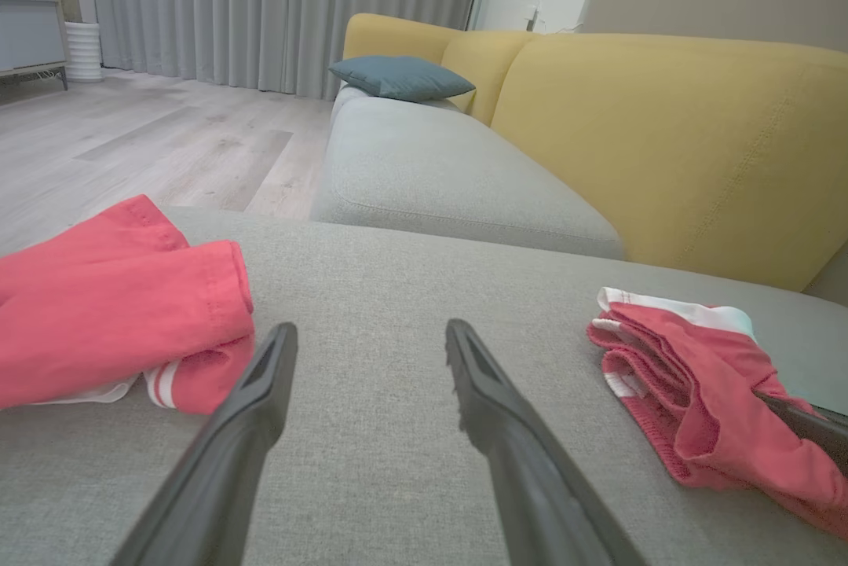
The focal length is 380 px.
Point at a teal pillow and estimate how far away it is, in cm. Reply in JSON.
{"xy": [409, 79], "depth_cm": 151.1}
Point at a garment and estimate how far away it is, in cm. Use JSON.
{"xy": [688, 366], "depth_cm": 21.4}
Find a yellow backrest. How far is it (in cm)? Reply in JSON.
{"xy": [702, 134], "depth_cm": 59.3}
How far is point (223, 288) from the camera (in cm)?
19.6
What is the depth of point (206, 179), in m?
1.45
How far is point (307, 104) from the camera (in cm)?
305.6
